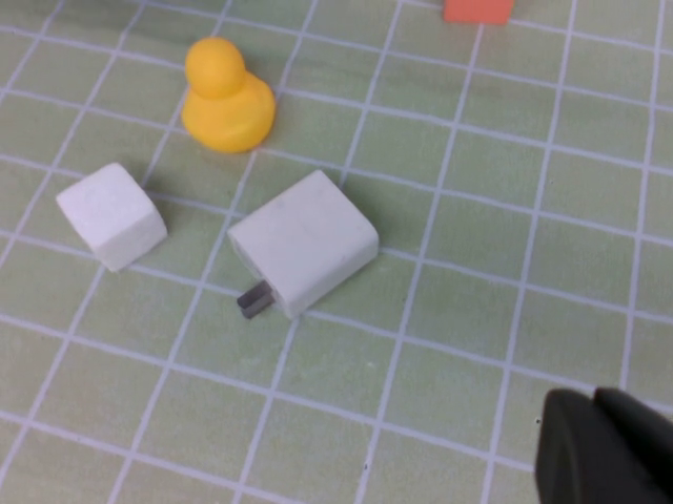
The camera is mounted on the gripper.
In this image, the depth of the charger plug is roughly 28.5 centimeters.
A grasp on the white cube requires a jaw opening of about 3.5 centimeters.
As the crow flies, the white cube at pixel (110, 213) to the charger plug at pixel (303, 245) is 9.0 centimeters.
